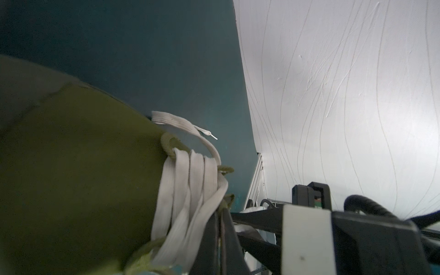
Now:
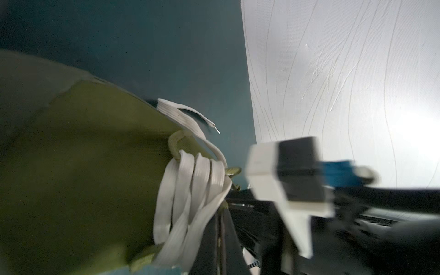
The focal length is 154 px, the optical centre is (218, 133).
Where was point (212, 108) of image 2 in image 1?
[209, 118]
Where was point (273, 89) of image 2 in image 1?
[270, 98]
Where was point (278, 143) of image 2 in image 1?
moved
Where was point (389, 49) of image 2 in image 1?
[378, 57]
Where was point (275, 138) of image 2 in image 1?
[274, 145]
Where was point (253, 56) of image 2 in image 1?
[249, 67]
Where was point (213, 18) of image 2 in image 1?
[209, 36]
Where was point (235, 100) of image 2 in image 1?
[232, 109]
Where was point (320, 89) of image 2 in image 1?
[315, 96]
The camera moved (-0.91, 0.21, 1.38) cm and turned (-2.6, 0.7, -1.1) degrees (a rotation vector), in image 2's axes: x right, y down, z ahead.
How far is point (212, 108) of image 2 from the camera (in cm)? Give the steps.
In image 1: (209, 118)
Lens distortion: small
With the camera's turn undone = (209, 118) rotated by (2.6, -0.7, 1.1) degrees = (207, 111)
Shift in x = 207 − 212 = -5 px, too small to triangulate
Depth ≈ 26.3 cm
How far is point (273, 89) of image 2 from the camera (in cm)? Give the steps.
In image 1: (270, 98)
Lens distortion: small
With the camera's turn undone = (270, 98) rotated by (2.6, -0.7, 1.1) degrees = (269, 92)
Shift in x = 269 − 273 = -4 px, too small to triangulate
Depth ≈ 50.8 cm
